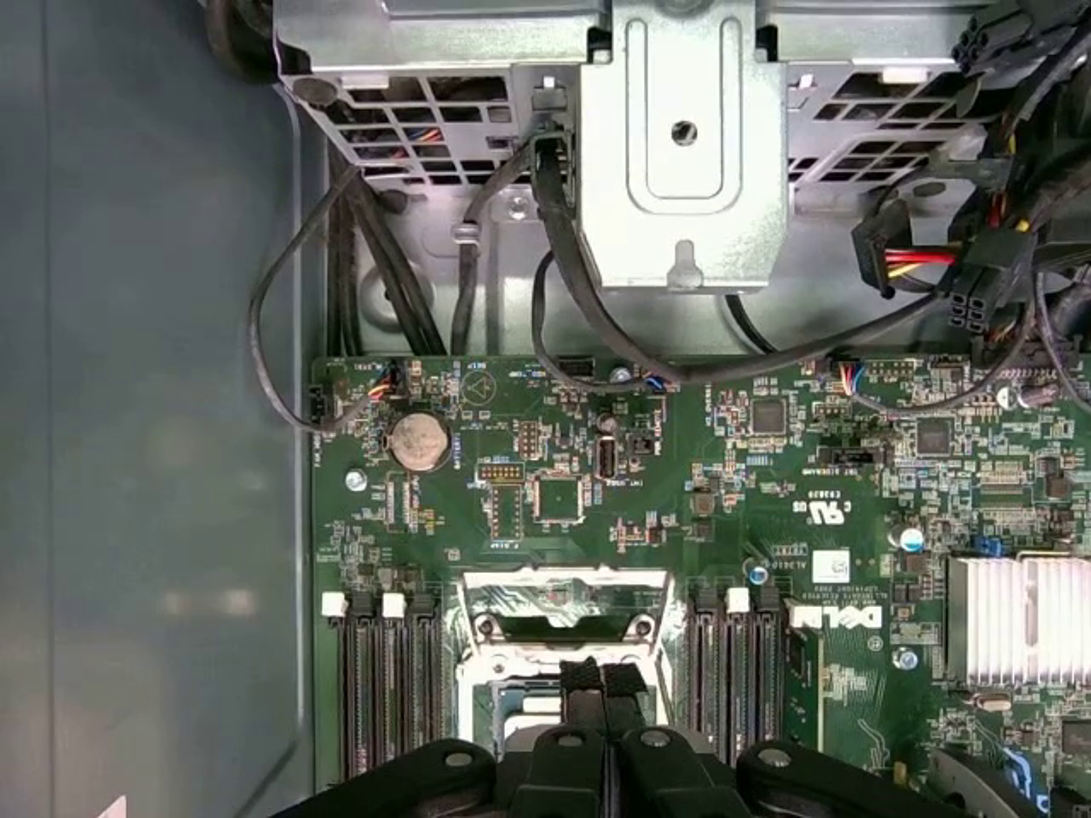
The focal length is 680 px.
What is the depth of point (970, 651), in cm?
22.8
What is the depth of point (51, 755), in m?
0.122
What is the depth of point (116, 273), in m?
0.141
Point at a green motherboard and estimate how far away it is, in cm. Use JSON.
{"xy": [752, 537], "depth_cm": 23.8}
